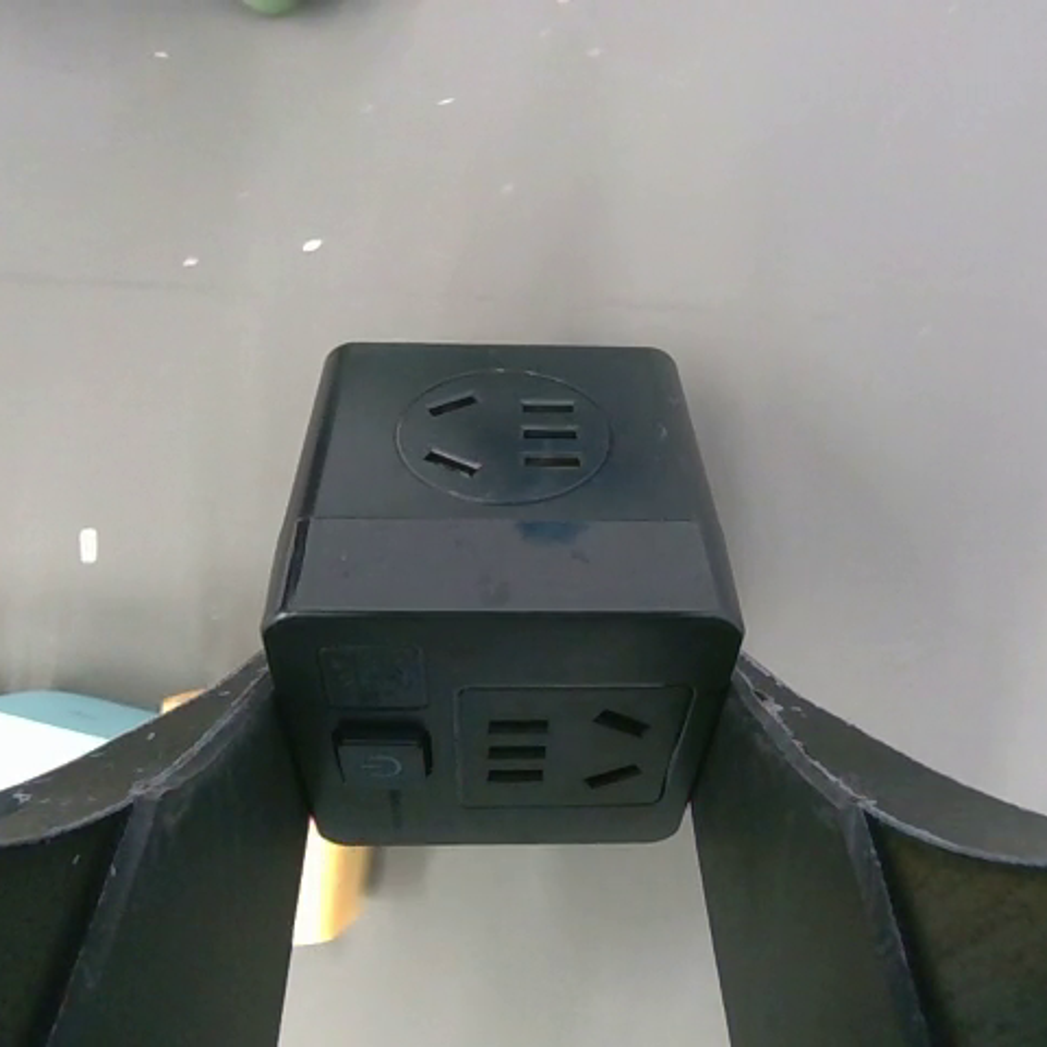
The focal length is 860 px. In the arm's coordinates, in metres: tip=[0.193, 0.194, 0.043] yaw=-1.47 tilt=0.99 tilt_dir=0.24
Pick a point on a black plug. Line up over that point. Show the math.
Black plug: at (502, 627)
Spot straight below the gripper: (508, 646)
Gap right in the image: about 0.009 m
Gap up in the image: about 0.004 m
Image right, in the arm's axes = (cos(yaw), sin(yaw)) = (cos(-1.47), sin(-1.47)) = (0.101, -0.995)
Image up, in the arm's axes = (-sin(yaw), cos(yaw)) = (0.995, 0.101)
Move = gap right * image right + gap up * image up = 0.009 * (0.101, -0.995) + 0.004 * (0.995, 0.101) = (0.005, -0.009) m
Target = tip + move = (0.193, 0.194) + (0.005, -0.009) = (0.198, 0.185) m
Length of the move = sqrt(0.005^2 + (-0.009)^2) = 0.010 m
Already lined up (within 0.02 m)? 0.010 < 0.02, so yes
